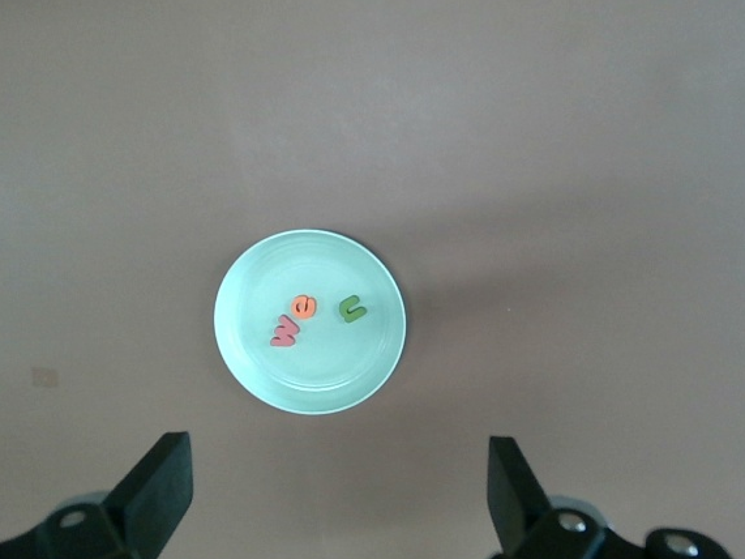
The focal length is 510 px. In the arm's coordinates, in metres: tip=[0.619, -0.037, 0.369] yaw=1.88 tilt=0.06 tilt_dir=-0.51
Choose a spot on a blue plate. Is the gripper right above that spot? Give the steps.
Blue plate: pixel (305, 363)
Where the gripper would land: (380, 265)
Error right in the image ~ -0.081 m
Error up in the image ~ -0.110 m
Image right, in the arm's axes = (cos(yaw), sin(yaw)) = (cos(1.88), sin(1.88)) = (-0.304, 0.953)
Image up, in the arm's axes = (-sin(yaw), cos(yaw)) = (-0.953, -0.304)
Move = error right * image right + error up * image up = -0.081 * (-0.304, 0.953) + (-0.110) * (-0.953, -0.304) = (0.129, -0.044) m
Target = tip + move = (0.619, -0.037) + (0.129, -0.044) = (0.748, -0.081) m
Distance to move = sqrt(0.129**2 + (-0.044)**2) = 0.136 m
Lined up (within 0.02 m)? 0.136 >= 0.02, so no
